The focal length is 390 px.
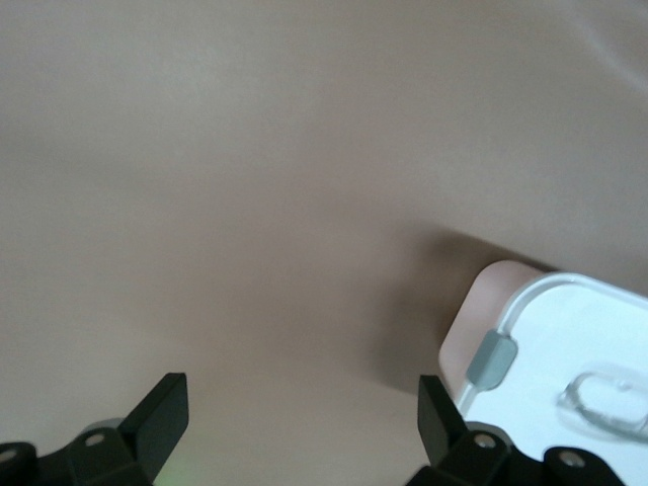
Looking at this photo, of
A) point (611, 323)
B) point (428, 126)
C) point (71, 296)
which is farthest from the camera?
point (71, 296)

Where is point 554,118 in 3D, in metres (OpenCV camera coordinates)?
(0.294, -0.166, 0.503)

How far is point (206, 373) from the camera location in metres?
0.58

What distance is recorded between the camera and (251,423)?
60.3cm

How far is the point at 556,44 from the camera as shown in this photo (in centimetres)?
47.9

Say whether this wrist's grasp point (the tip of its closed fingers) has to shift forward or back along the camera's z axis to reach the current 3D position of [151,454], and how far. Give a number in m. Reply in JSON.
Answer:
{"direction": "back", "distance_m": 0.042}

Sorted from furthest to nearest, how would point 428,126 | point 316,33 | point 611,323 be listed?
point 428,126 > point 316,33 > point 611,323

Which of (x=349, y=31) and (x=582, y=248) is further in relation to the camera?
(x=582, y=248)

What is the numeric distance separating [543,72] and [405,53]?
17.7cm

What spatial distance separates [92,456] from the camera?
97 millimetres

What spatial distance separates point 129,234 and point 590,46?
2.077ft

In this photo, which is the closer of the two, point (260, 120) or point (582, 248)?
point (260, 120)

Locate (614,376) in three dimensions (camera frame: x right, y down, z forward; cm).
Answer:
(32.6, 14.7, 44.2)

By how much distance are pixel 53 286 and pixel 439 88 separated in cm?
57.4

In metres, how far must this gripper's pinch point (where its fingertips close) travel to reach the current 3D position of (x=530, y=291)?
0.33

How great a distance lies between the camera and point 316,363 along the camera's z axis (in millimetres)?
581

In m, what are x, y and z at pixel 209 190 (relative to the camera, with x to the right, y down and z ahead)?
(-0.153, -0.073, 0.507)

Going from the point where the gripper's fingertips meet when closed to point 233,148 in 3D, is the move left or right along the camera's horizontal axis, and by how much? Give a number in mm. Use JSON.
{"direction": "left", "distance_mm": 108}

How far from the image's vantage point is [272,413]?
600 mm

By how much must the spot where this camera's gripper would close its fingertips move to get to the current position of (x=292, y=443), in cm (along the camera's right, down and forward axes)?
(-4.5, 24.8, 45.2)

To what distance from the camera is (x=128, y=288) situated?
1.759ft

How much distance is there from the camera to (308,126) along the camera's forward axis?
1.614 ft

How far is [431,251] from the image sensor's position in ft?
1.78

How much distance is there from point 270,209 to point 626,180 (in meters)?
0.48

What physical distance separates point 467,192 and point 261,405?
43.1 cm

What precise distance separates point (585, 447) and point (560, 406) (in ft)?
0.24

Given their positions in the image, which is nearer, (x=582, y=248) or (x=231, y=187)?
(x=231, y=187)
